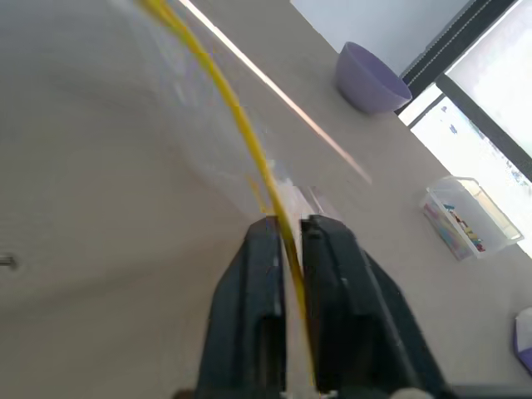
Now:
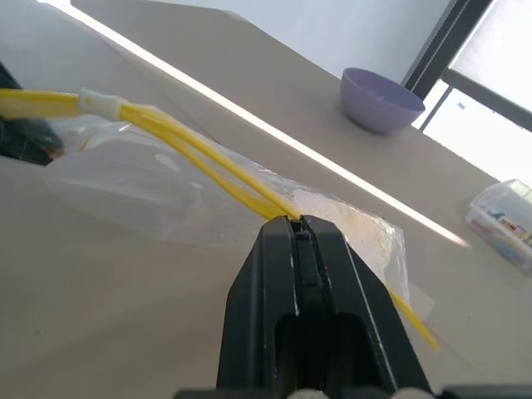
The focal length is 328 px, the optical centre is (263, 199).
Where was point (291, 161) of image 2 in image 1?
[276, 112]
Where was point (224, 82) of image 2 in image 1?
[230, 26]
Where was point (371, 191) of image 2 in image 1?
[343, 158]
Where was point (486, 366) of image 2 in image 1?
hidden
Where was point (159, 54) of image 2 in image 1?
out of view
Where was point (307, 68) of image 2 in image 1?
[313, 38]
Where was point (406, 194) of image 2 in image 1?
[373, 169]
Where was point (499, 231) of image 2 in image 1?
[445, 219]
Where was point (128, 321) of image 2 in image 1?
[97, 194]
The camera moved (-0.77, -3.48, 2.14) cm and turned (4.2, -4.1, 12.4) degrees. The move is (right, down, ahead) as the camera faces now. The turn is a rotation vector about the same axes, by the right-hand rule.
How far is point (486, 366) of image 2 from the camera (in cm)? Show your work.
Same point in image 1: hidden, so can't triangulate
Depth by eye ≈ 23.2 cm
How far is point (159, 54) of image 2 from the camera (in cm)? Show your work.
Same point in image 1: out of view, so can't triangulate
Depth by eye ≈ 44.7 cm
